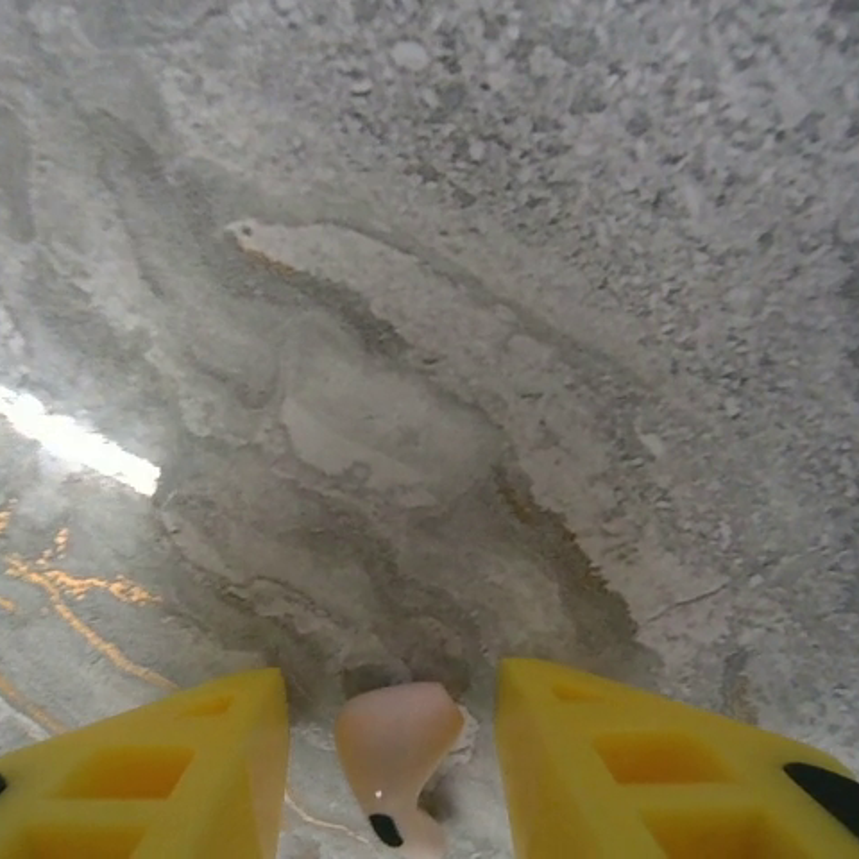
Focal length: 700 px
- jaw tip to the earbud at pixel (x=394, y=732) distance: 8 mm
